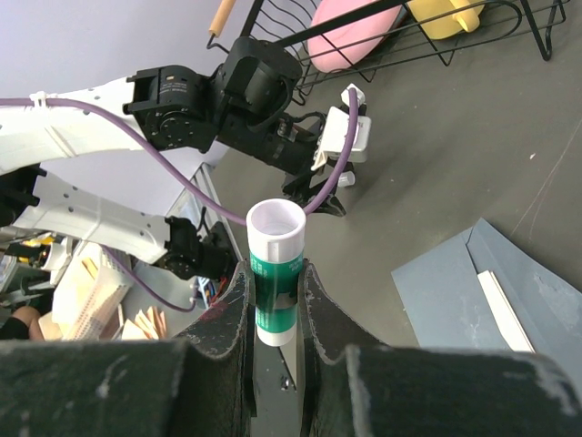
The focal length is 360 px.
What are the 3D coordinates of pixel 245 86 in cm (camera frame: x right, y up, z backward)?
(-4.5, 13.2, -34.8)

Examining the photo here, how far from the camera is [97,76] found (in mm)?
666

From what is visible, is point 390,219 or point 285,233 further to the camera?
point 390,219

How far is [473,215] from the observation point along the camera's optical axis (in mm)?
388

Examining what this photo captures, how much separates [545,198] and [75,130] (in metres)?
0.469

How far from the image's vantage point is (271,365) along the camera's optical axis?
63mm

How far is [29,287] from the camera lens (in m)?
2.274

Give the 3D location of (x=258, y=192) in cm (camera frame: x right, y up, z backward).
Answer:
(-6.1, 5.5, -68.0)

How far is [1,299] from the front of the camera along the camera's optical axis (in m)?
2.344

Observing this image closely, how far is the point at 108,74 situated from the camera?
670mm

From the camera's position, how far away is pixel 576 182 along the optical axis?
330 millimetres

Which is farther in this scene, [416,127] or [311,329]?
[416,127]

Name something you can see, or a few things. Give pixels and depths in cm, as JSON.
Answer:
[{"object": "uncapped white-and-green glue stick", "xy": [276, 273], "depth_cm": 12.2}, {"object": "letter strip", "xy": [505, 309], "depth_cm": 33.9}, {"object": "envelope", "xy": [455, 282], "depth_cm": 37.9}]

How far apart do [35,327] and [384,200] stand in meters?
2.960

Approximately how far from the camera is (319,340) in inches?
2.88

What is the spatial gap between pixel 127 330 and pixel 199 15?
682mm

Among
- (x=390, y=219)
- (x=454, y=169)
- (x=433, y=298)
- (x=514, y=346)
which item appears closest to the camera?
(x=514, y=346)

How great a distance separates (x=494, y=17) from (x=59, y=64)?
69.4cm
